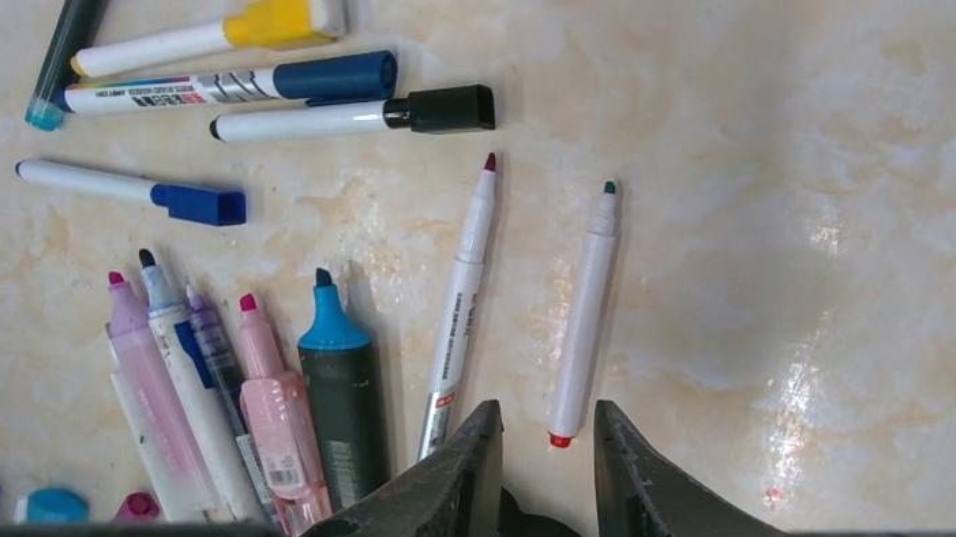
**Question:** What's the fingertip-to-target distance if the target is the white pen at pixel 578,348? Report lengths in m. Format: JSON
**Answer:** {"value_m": 0.045}

